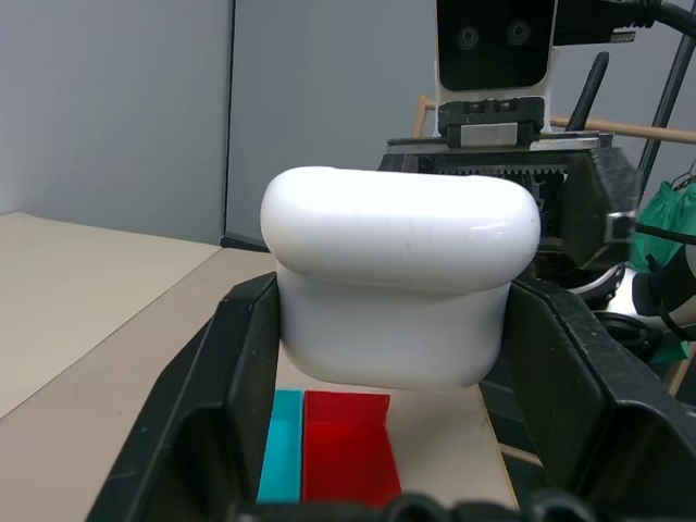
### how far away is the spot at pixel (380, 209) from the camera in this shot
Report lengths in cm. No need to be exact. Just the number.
8

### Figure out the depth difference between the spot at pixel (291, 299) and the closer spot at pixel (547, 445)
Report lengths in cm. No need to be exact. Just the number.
2

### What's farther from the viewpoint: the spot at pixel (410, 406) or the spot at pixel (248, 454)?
spot at pixel (410, 406)

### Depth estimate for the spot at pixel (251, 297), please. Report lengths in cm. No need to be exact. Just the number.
8

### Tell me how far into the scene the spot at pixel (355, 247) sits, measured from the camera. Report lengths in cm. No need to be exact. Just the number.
8

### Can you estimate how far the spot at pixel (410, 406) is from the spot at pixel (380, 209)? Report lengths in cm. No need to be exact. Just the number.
33

